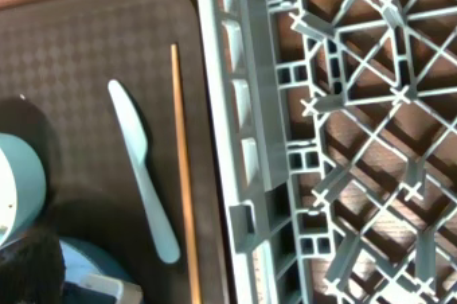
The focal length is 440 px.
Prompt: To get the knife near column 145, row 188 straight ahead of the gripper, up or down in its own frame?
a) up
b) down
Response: b

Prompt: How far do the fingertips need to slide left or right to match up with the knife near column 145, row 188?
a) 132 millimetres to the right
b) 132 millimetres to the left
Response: b

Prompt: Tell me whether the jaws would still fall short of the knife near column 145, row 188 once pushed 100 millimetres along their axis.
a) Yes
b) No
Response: a

